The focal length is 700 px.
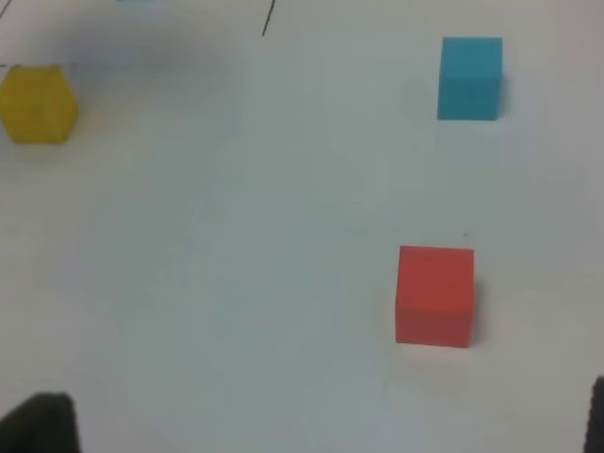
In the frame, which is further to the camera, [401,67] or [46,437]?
[401,67]

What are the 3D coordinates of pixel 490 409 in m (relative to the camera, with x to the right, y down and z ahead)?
(0.099, 0.096, 0.368)

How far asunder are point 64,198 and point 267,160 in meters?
0.144

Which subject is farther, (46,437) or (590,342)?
(590,342)

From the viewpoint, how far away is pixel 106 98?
559mm

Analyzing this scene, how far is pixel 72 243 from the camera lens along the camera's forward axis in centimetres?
46.6

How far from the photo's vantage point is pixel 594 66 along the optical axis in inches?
20.96

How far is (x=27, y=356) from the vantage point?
41.3 centimetres

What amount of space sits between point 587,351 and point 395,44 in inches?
11.61

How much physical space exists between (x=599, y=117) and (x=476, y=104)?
0.088 metres

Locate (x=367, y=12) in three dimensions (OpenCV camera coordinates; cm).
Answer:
(5.5, -18.0, 60.1)

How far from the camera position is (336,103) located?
0.532 m

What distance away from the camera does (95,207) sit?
487 mm

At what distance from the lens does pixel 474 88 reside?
18.82 inches

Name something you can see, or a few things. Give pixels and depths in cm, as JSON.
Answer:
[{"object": "loose blue block", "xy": [471, 76], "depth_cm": 47.0}, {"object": "red block", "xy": [435, 296], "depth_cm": 36.9}]

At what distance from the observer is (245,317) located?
1.370 feet

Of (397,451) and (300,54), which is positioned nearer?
(397,451)

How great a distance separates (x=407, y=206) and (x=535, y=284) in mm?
96
